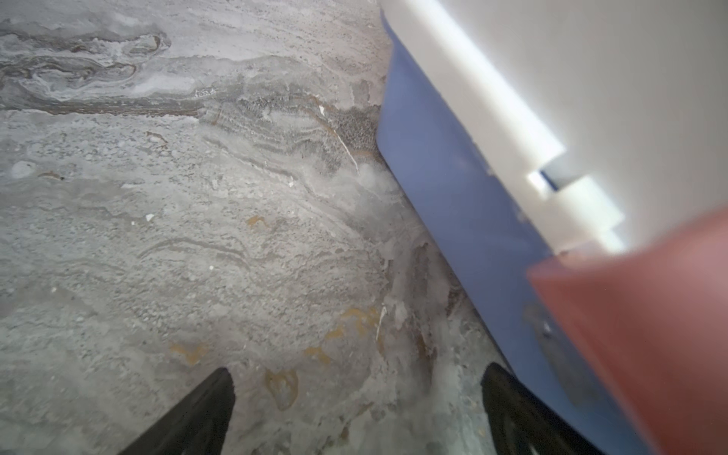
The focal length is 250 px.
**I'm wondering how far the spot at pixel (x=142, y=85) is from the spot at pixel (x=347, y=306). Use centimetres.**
roughly 17.8cm

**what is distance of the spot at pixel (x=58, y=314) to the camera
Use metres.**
I'd say 0.111m.

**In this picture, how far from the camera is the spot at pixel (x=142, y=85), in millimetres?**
That's 158mm.

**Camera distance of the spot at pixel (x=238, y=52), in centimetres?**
It's roughly 17.5cm from the lens.

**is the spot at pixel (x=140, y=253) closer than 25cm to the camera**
Yes.

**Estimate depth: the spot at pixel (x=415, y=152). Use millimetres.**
118mm.

